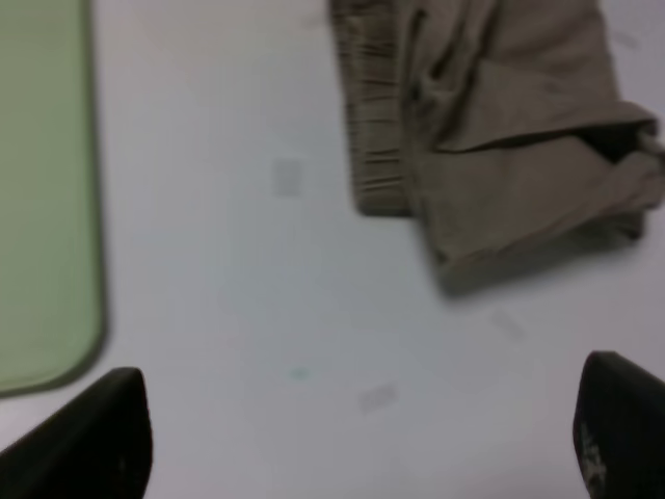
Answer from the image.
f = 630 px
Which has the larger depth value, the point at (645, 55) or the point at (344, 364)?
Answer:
point at (645, 55)
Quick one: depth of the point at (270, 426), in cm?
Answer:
36.8
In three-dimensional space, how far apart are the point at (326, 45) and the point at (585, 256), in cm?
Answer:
24.6
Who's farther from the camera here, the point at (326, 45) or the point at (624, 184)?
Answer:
point at (326, 45)
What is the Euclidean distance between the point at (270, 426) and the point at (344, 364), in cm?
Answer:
5.9
